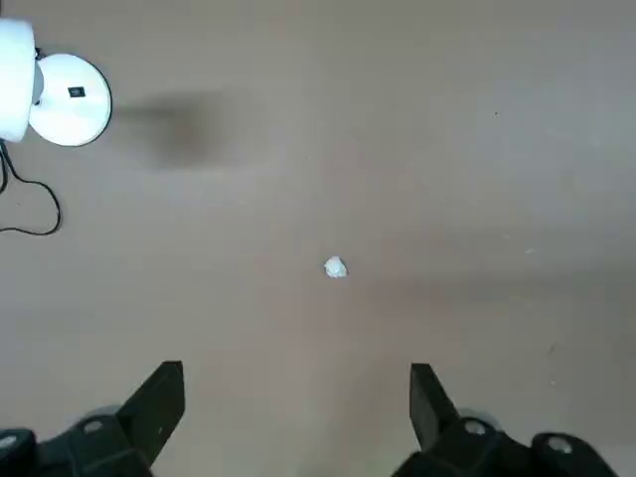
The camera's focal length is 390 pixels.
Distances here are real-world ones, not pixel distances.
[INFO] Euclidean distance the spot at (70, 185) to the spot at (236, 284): 317 millimeters
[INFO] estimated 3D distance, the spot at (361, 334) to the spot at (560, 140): 436 millimeters
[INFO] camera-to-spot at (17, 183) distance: 631 millimeters
